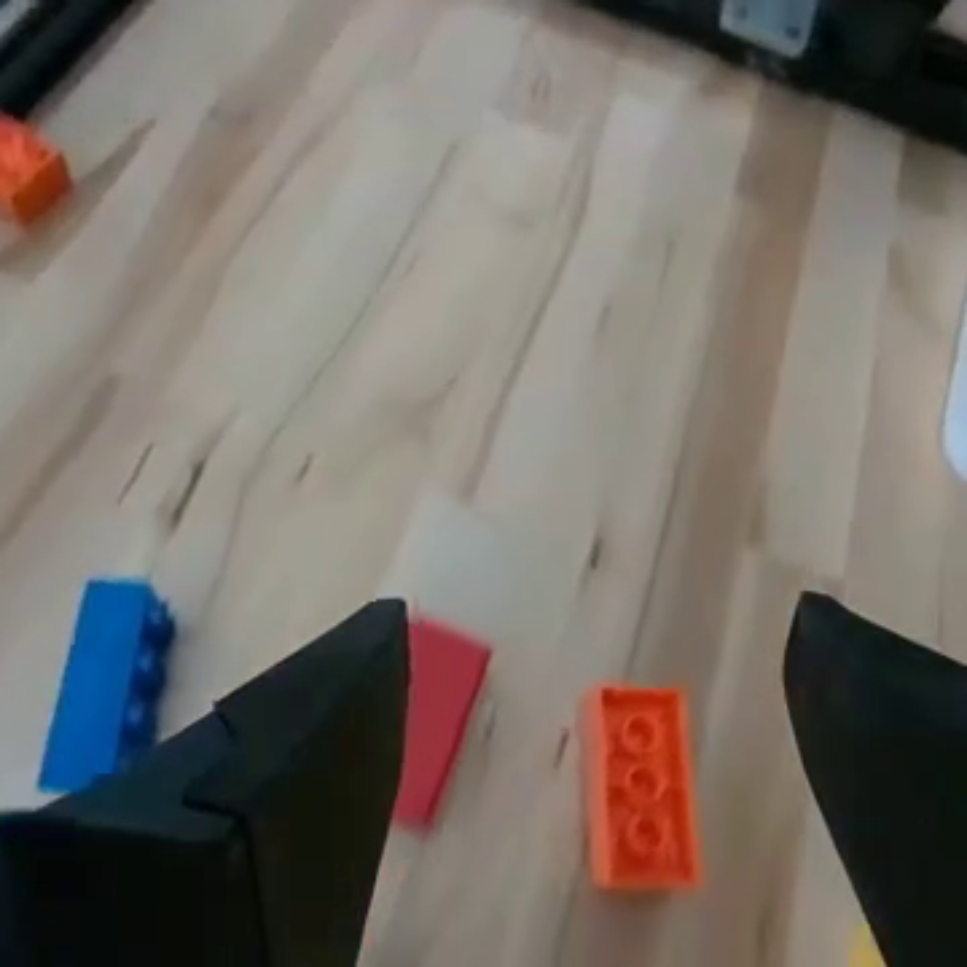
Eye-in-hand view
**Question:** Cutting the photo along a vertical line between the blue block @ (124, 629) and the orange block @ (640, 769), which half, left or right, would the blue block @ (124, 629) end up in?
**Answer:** left

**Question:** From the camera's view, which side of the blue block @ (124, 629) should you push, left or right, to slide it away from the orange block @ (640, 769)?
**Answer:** right

